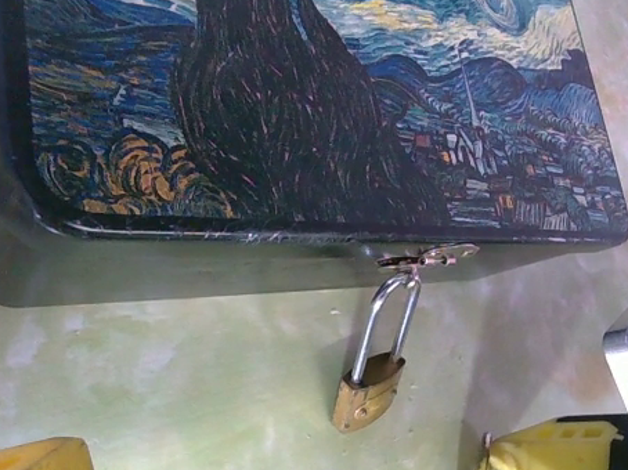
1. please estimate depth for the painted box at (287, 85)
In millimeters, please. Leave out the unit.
139
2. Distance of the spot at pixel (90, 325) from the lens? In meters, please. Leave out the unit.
0.178
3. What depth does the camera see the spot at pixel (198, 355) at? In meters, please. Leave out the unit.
0.195
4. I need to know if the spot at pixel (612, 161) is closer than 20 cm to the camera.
no
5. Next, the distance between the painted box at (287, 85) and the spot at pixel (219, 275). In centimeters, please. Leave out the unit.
6.0
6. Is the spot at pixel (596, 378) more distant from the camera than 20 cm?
yes
